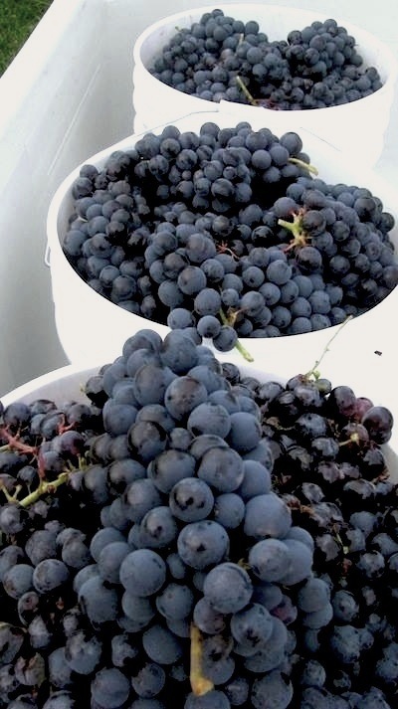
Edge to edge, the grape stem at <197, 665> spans 0.4 cm.
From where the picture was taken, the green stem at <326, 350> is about 57.6 cm away.
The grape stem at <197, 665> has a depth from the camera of 42.2 cm.
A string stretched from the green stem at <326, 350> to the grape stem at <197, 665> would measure 20.9 cm.
